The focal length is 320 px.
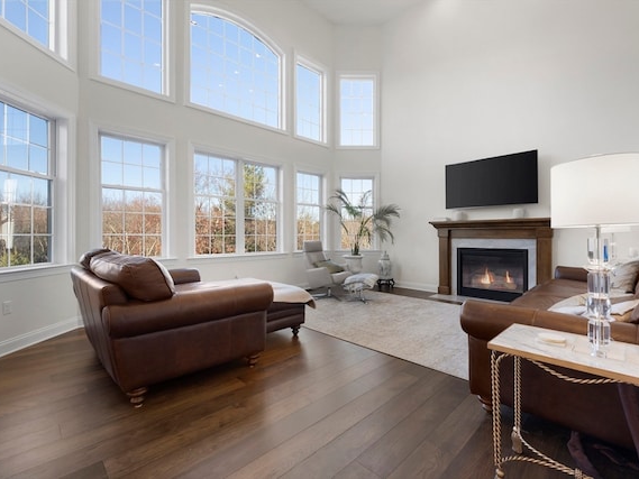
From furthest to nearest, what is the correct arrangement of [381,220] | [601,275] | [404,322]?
1. [381,220]
2. [404,322]
3. [601,275]

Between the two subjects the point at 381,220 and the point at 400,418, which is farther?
the point at 381,220

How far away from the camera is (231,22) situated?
5448 millimetres

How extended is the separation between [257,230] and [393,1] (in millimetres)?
5073

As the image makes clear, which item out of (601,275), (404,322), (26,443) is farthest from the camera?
(404,322)

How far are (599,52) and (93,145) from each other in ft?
21.9

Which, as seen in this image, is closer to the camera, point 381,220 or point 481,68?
point 481,68

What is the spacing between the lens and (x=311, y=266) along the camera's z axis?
216 inches

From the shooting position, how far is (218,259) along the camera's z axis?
16.5ft

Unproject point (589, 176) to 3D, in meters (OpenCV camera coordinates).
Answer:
(1.07, -0.25, 1.23)

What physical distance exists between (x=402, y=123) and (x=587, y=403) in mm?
5777

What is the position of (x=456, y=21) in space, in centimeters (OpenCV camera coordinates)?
(243, -386, 557)

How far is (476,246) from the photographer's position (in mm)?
5267

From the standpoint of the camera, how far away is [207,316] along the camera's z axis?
2.21m

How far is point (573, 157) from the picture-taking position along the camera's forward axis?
442 cm

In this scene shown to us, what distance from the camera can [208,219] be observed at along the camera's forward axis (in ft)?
16.8

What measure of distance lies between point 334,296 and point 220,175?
108 inches

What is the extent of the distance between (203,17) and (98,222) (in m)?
3.62

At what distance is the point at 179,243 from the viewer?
4.65 metres

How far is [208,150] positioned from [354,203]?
125 inches

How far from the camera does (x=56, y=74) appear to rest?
11.4 ft

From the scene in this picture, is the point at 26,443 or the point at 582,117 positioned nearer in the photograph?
the point at 26,443

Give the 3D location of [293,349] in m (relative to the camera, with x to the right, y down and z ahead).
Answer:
(-0.24, 1.02, 2.94)
